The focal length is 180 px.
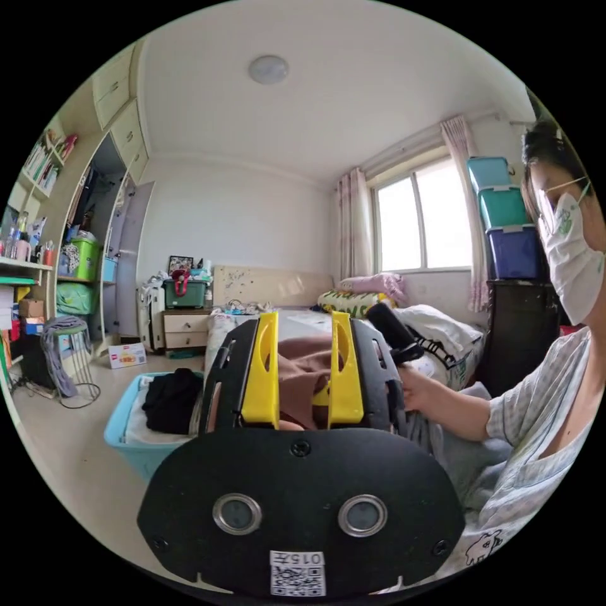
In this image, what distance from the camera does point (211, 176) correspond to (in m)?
2.259

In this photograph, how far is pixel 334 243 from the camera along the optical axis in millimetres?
3412

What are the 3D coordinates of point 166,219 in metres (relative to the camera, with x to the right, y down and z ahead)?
(-2.140, -1.381, 2.050)

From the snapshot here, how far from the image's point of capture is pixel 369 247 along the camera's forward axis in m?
2.806

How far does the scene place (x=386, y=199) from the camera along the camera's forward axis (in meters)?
2.701

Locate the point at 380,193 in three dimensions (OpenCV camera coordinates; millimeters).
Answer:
(1459, -2206, 2796)

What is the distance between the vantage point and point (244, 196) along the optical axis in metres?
2.589

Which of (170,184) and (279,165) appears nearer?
(170,184)

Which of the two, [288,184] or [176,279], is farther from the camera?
[288,184]

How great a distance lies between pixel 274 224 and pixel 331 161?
62.28 inches

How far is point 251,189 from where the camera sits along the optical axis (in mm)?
2624

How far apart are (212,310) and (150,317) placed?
2.775 ft

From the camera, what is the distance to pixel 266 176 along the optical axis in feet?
8.892

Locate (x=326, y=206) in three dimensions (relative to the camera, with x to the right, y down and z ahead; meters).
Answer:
(0.479, -2.175, 3.381)

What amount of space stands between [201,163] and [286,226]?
6.534 feet

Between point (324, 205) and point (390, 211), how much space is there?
1.385 meters

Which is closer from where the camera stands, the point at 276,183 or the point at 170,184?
the point at 170,184

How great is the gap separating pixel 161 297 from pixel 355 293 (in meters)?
2.594

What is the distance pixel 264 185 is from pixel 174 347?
117.85 inches

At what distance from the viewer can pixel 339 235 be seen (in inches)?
124.90

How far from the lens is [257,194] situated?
2.687 meters
